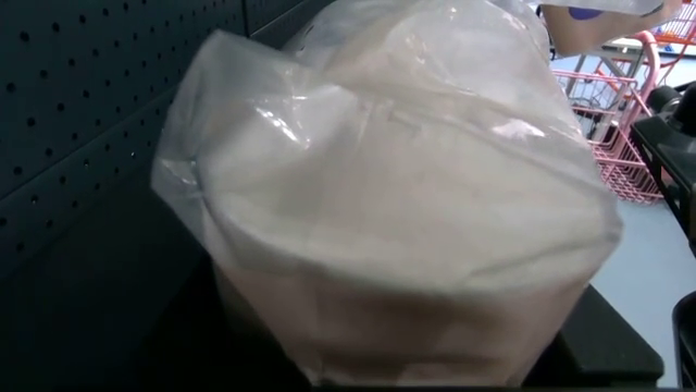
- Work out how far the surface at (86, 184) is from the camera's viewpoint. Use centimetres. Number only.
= 29.9
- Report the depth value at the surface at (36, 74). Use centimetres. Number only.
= 24.7
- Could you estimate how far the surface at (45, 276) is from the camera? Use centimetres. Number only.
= 25.6
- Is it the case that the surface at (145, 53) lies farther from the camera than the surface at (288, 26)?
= no
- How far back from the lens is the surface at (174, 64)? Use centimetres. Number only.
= 38.6
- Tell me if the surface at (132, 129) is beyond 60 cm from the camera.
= no
